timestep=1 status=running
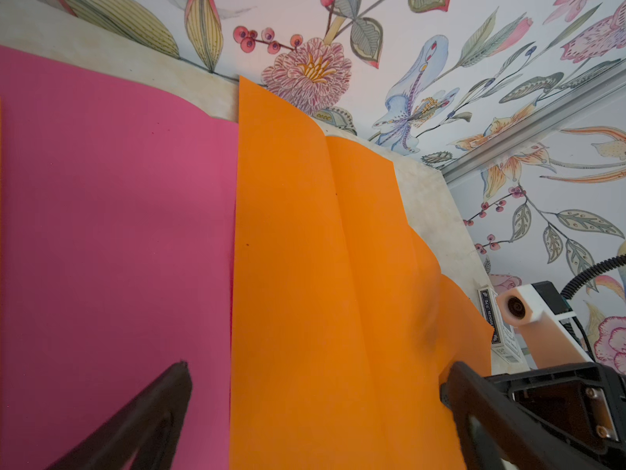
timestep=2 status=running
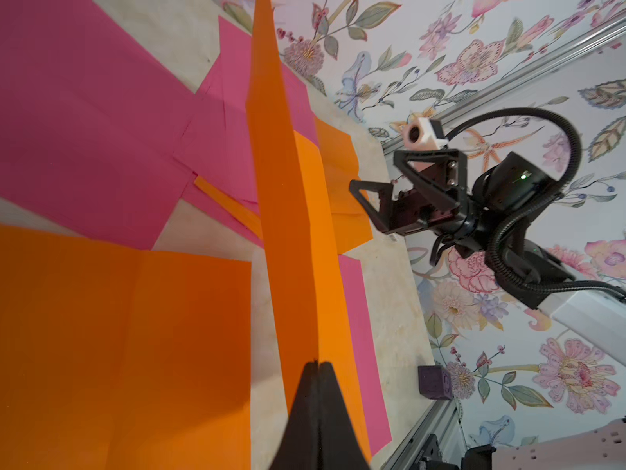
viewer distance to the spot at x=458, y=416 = 0.74 m
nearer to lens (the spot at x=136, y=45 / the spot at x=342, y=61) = the spot at x=136, y=45
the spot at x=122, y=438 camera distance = 0.20 m
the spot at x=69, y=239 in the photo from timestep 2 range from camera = 0.20 m
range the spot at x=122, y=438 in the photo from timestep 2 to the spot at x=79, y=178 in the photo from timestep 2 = 0.19 m
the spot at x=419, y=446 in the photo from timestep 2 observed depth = 0.53 m
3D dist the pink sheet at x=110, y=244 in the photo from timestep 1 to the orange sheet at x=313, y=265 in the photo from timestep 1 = 0.12 m
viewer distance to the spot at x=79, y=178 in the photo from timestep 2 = 0.22 m
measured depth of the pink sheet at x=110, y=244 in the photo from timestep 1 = 0.12 m
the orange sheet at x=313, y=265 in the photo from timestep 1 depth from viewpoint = 0.20 m
